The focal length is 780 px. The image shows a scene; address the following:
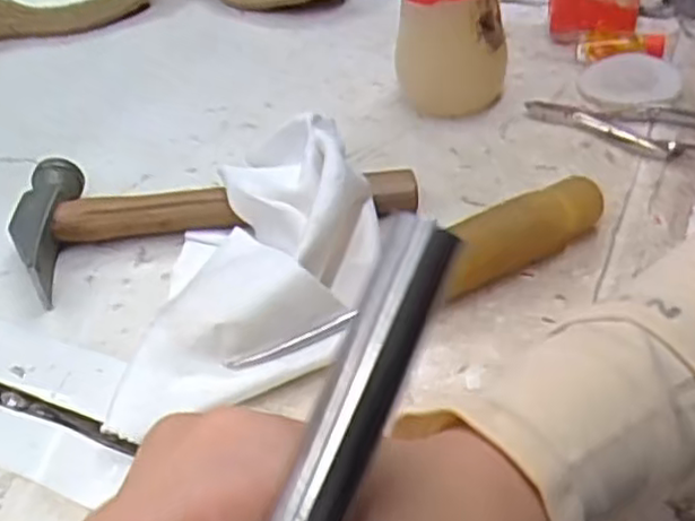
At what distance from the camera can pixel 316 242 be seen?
312mm

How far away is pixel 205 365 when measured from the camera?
12.01 inches

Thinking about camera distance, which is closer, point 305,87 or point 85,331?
point 85,331

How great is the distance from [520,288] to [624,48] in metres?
0.23

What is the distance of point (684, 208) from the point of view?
1.246 ft

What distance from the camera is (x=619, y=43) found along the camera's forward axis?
0.49m

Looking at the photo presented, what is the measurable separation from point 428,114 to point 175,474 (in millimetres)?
367

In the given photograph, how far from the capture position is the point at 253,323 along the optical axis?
0.30 m

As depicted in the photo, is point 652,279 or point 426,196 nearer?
point 652,279

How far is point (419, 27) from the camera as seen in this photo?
0.43m

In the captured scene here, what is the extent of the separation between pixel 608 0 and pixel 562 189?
0.21m

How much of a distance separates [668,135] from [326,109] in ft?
0.66

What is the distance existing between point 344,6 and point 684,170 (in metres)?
0.30

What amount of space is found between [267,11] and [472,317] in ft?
1.17

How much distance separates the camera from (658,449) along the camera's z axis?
19.2 cm

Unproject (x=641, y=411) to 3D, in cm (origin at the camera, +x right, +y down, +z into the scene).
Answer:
(7.1, 3.6, 19.2)

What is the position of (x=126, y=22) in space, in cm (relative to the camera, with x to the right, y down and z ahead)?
(-17.9, -19.2, 61.4)

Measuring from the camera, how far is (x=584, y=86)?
474 mm

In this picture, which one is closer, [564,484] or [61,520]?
[564,484]

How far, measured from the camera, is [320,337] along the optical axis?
0.31 metres

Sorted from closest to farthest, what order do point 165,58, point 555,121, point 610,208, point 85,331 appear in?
point 85,331
point 610,208
point 555,121
point 165,58

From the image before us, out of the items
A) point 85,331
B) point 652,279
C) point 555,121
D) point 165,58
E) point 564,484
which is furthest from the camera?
point 165,58

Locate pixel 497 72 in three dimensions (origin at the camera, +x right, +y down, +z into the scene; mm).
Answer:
(87, -109, 450)
